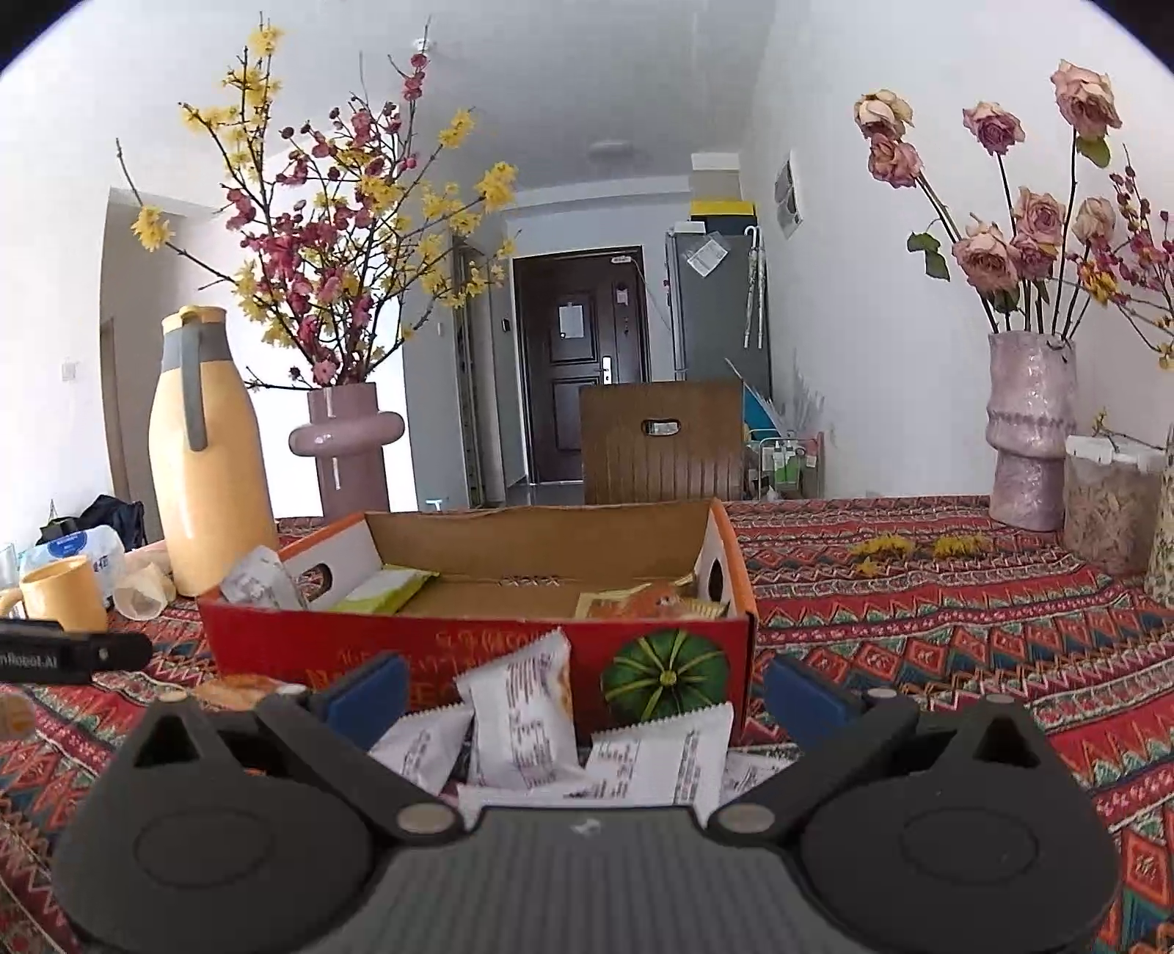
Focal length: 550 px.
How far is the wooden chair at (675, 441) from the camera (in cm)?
128.7
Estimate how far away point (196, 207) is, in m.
2.36
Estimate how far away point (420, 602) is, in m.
0.44
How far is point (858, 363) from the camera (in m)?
1.49
